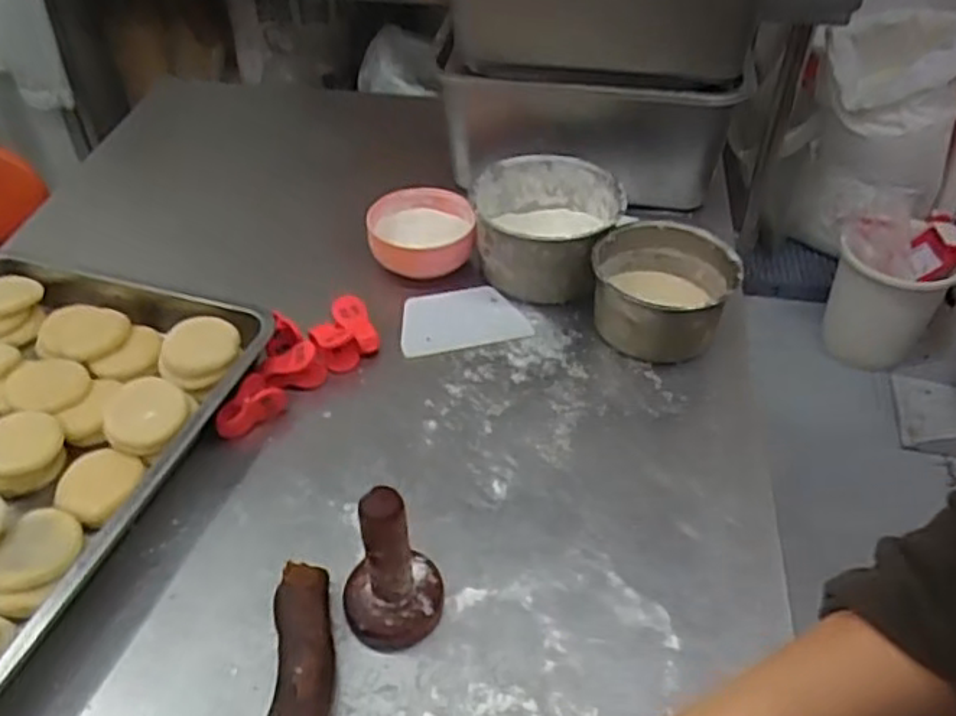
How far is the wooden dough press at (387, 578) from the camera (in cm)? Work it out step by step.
Opposite edges: (393, 487), (367, 646)
Actual size ≈ 10.5 cm
Apparent size = √((393 − 367)² + (646 − 487)²) = 161 px
Focal length ≈ 830 px
Depth = focal length × actual size / apparent size = 830 × 10.5 / 161 = 54.1 cm
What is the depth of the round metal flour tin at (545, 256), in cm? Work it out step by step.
Opposite edges: (476, 220), (631, 220)
Actual size ≈ 15.8 cm
Apparent size = 631 − 476 = 155 px
Depth = focal length × actual size / apparent size = 830 × 15.8 / 155 = 84.6 cm
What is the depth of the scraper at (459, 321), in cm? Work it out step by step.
Opposite edges: (400, 343), (530, 321)
Actual size ≈ 12.7 cm
Apparent size = √((530 − 400)² + (343 − 321)²) = 132 px
Depth = focal length × actual size / apparent size = 830 × 12.7 / 132 = 79.9 cm
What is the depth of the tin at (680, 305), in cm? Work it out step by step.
Opposite edges: (592, 272), (743, 272)
Actual size ≈ 14.1 cm
Apparent size = 743 − 592 = 151 px
Depth = focal length × actual size / apparent size = 830 × 14.1 / 151 = 77.5 cm
